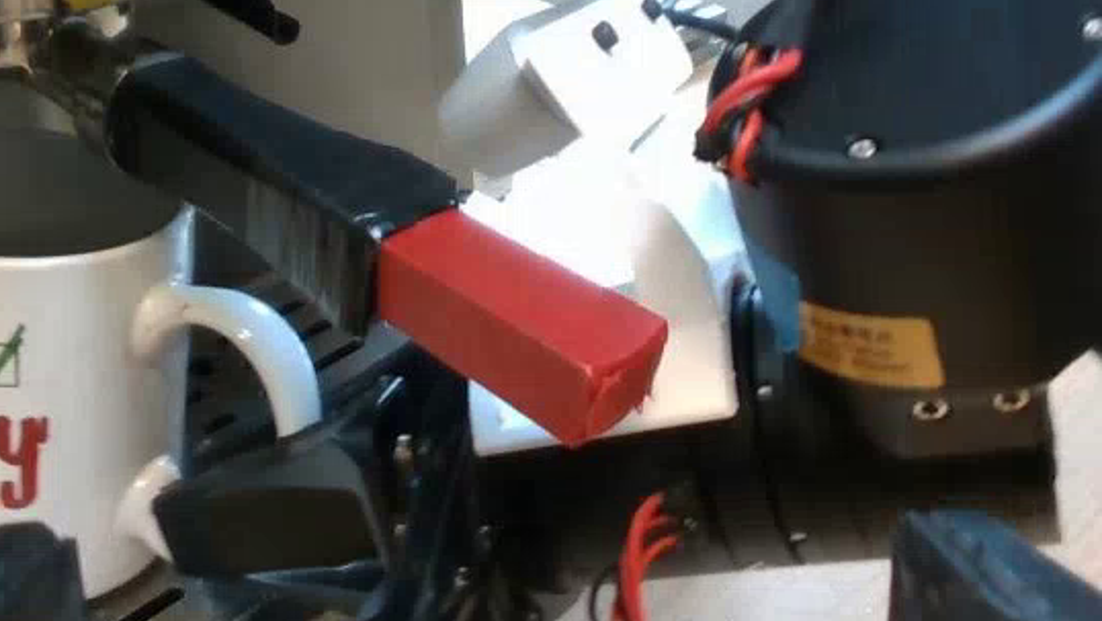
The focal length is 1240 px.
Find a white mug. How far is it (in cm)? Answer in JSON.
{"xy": [11, 302], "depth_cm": 25.9}
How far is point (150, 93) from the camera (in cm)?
23.5
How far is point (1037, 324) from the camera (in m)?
0.195
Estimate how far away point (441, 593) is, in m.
0.211
